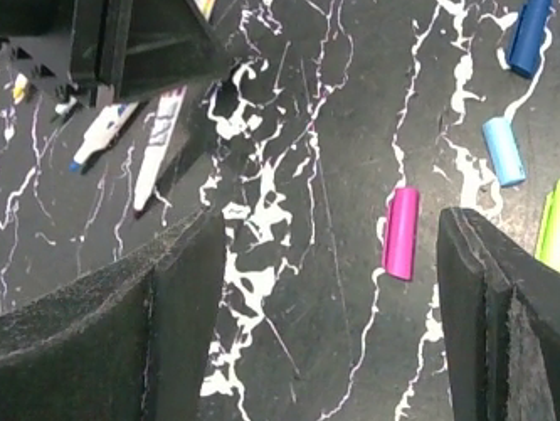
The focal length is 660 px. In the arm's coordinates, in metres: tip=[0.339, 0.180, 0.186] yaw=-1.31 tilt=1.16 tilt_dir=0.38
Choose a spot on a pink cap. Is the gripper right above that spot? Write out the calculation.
Pink cap: at (401, 243)
Where the gripper would land: (430, 272)
Error right in the image ~ -0.012 m
Error up in the image ~ 0.013 m
Image right, in the arm's axes = (cos(yaw), sin(yaw)) = (cos(-1.31), sin(-1.31)) = (0.258, -0.966)
Image up, in the arm's axes = (-sin(yaw), cos(yaw)) = (0.966, 0.258)
Move = error right * image right + error up * image up = -0.012 * (0.258, -0.966) + 0.013 * (0.966, 0.258) = (0.009, 0.015) m
Target = tip + move = (0.339, 0.180) + (0.009, 0.015) = (0.348, 0.195) m
Distance to move = sqrt(0.009**2 + 0.015**2) = 0.017 m
Lined up (within 0.02 m)? 0.017 < 0.02, so yes
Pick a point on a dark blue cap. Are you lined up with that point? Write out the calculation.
Dark blue cap: at (523, 53)
Where the gripper would land: (430, 272)
Error right in the image ~ 0.048 m
Error up in the image ~ 0.099 m
Image right, in the arm's axes = (cos(yaw), sin(yaw)) = (cos(-1.31), sin(-1.31)) = (0.258, -0.966)
Image up, in the arm's axes = (-sin(yaw), cos(yaw)) = (0.966, 0.258)
Move = error right * image right + error up * image up = 0.048 * (0.258, -0.966) + 0.099 * (0.966, 0.258) = (0.108, -0.021) m
Target = tip + move = (0.339, 0.180) + (0.108, -0.021) = (0.447, 0.159) m
Distance to move = sqrt(0.108**2 + (-0.021)**2) = 0.110 m
Lined up (within 0.02 m)? 0.110 >= 0.02, so no
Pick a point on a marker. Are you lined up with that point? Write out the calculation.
Marker: at (86, 154)
Where the gripper would land: (430, 272)
Error right in the image ~ -0.182 m
Error up in the image ~ 0.064 m
Image right, in the arm's axes = (cos(yaw), sin(yaw)) = (cos(-1.31), sin(-1.31)) = (0.258, -0.966)
Image up, in the arm's axes = (-sin(yaw), cos(yaw)) = (0.966, 0.258)
Move = error right * image right + error up * image up = -0.182 * (0.258, -0.966) + 0.064 * (0.966, 0.258) = (0.015, 0.192) m
Target = tip + move = (0.339, 0.180) + (0.015, 0.192) = (0.354, 0.372) m
Distance to move = sqrt(0.015**2 + 0.192**2) = 0.193 m
Lined up (within 0.02 m)? 0.193 >= 0.02, so no
